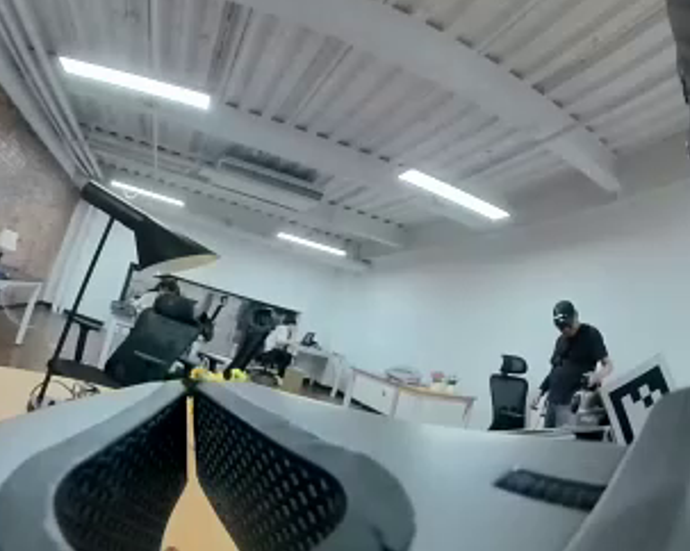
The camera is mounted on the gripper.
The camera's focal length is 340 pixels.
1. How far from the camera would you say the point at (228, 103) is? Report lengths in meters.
2.88 m
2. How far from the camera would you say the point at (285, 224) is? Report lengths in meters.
5.33 m
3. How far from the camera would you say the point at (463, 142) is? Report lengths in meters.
3.18 m
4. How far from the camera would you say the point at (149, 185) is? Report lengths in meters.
4.30 m
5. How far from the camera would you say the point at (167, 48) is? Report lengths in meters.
2.10 m
